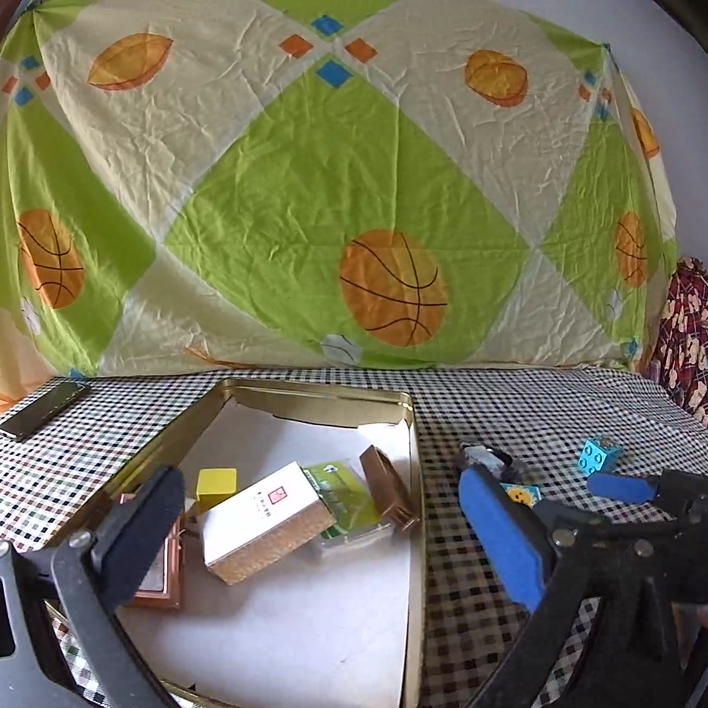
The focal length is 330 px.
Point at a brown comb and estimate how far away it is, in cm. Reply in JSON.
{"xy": [388, 490], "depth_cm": 20.0}
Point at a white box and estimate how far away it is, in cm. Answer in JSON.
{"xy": [266, 518], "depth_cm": 17.0}
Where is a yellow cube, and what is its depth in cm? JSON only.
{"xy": [217, 482], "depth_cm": 22.0}
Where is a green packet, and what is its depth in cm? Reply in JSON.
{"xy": [347, 490], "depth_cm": 21.4}
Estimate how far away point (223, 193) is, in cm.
35.9
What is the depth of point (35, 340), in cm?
40.3
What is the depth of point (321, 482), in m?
0.22
